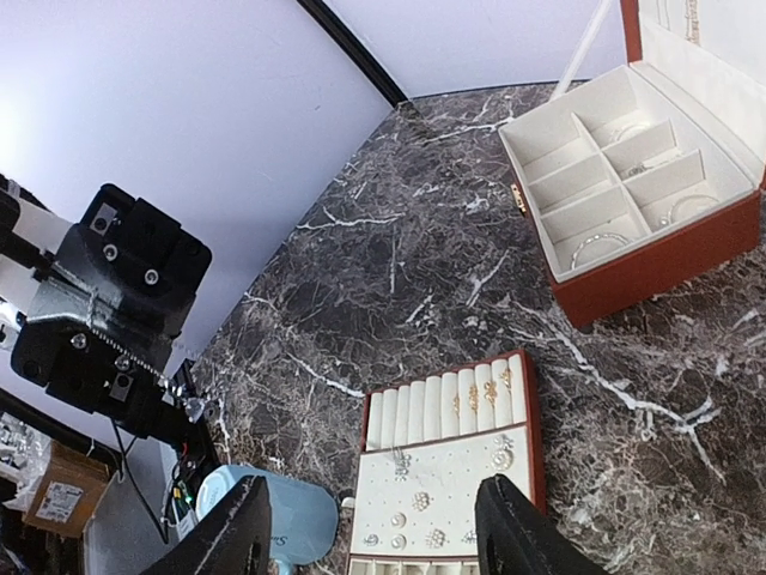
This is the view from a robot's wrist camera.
Cutting a strip off one side of this photo to lose the light-blue mug but keep the lid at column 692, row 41, which side should I cut, left or right?
(A) right
(B) left
B
Would you agree or disagree that, from the camera's view, the light-blue mug is not on the gripper's left?
(A) agree
(B) disagree
B
Assuming x increases rightward, does the lid have a smaller x-coordinate than the image's centre pixel?
(A) no
(B) yes
A
